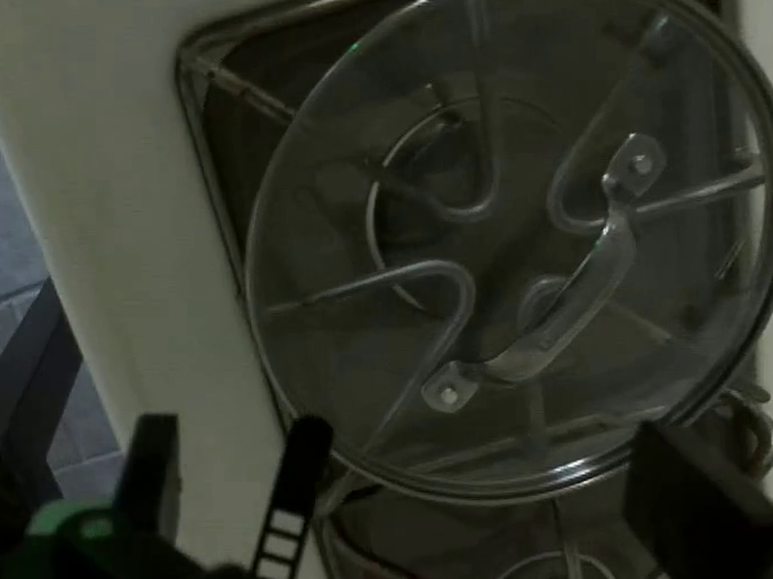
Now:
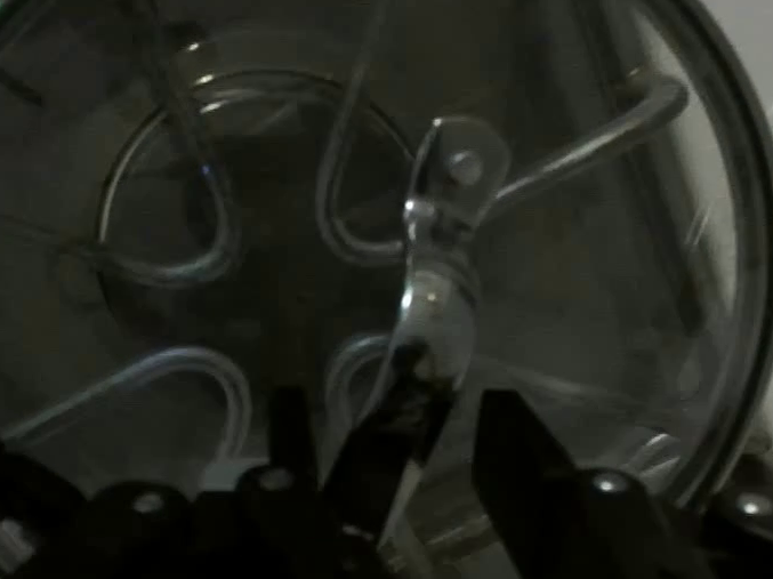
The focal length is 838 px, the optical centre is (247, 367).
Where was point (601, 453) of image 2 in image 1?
[657, 384]
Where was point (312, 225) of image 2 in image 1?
[539, 196]
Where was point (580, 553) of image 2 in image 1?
on the gripper
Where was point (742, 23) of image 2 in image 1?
out of view
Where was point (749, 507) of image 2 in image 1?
on the gripper
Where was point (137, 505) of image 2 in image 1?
on the gripper
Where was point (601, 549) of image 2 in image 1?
on the gripper
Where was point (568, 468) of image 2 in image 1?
on the gripper
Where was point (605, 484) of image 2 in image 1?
on the gripper
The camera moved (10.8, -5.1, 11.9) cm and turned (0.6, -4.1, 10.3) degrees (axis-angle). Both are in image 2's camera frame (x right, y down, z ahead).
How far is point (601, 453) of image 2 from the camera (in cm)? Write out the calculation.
Same point in image 1: (657, 384)
Lens distortion: small
With the camera's turn undone = (657, 384) rotated by (-0.6, 4.1, -10.3) degrees = (731, 312)
Disparity in y = 312 - 453 = -141 px
Pixels from centre = 312 - 367 = -55 px
Depth = (focal length * move down - pixels from centre * move ahead) / disparity = (838 * (-5.1) - (-55) * 11.9) / (-141) = (-4273.8 - (-654.5)) / (-141) = -3619.3 / (-141) = 25.7 cm
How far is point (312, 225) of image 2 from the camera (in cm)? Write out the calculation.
Same point in image 1: (539, 196)
Lens distortion: small
With the camera's turn undone = (539, 196) rotated by (-0.6, 4.1, -10.3) degrees = (571, 145)
Disparity in x = 571 - 312 = 259 px
Pixels from centre = 571 - 247 = 324 px
Depth = (focal length * move right - pixels from centre * move ahead) / disparity = (838 * 10.8 - 324 * 11.9) / 259 = (9050.4 - 3855.6) / 259 = 5194.8 / 259 = 20.1 cm
